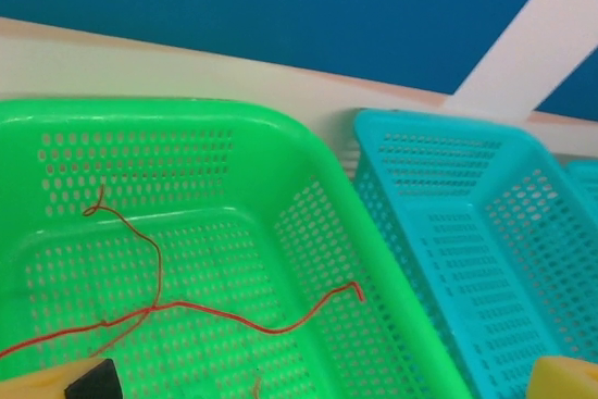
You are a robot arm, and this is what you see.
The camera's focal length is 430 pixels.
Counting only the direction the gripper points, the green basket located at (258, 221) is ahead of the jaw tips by 27.1 cm.
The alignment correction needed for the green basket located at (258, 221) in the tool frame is 5.4 cm to the left and 9.3 cm down.
